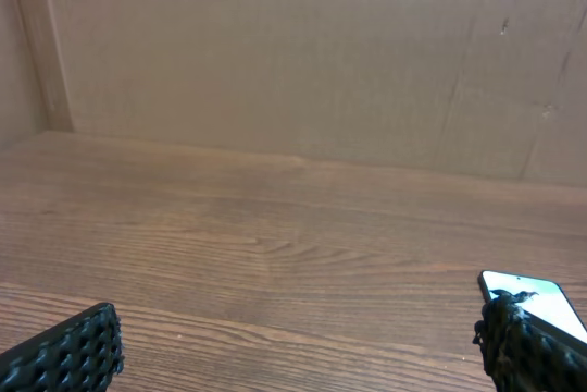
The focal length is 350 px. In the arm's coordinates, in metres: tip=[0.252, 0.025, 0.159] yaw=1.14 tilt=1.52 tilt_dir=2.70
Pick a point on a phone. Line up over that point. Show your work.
Phone: pixel (547, 305)
Going straight down, the gripper lands: below the picture
Gap right in the picture ≈ 0.255 m
Gap up in the picture ≈ 0.171 m
Picture right, in the arm's axes = (cos(yaw), sin(yaw)) = (cos(1.14), sin(1.14)) = (0.418, 0.909)
Picture up, in the arm's axes = (-sin(yaw), cos(yaw)) = (-0.909, 0.418)
Move = gap right * picture right + gap up * picture up = 0.255 * (0.418, 0.909) + 0.171 * (-0.909, 0.418) = (-0.049, 0.303) m
New position = tip + move = (0.252, 0.025) + (-0.049, 0.303) = (0.203, 0.328) m
Length of the move = sqrt((-0.049)^2 + 0.303^2) = 0.307 m
Lined up before the move (within 0.02 m)? 0.307 >= 0.02, so no
